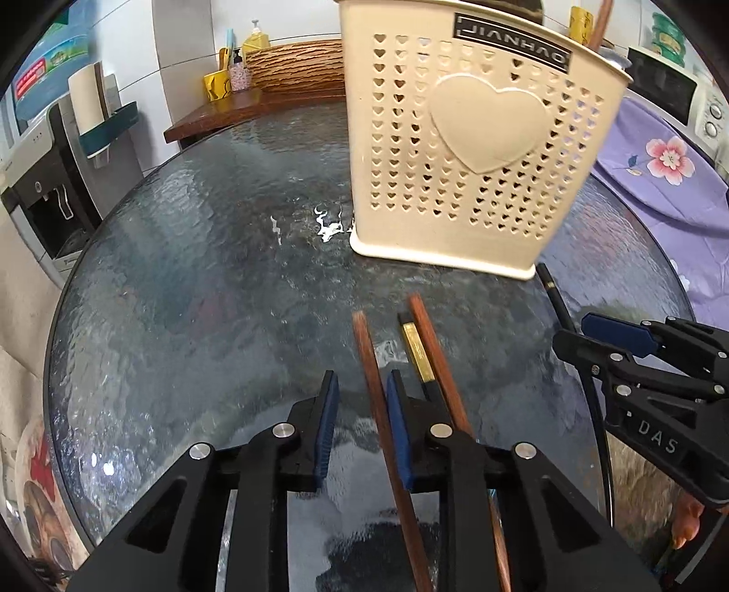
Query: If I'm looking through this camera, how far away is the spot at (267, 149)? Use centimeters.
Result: About 30.1 cm.
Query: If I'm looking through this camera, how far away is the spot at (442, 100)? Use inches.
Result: About 3.6 in.
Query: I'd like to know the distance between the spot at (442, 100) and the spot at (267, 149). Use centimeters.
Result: About 28.5 cm.
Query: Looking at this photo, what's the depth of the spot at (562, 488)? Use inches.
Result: About 1.8 in.
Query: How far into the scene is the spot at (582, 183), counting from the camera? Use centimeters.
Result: About 10.6 cm.
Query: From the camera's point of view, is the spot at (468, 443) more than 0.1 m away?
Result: No.
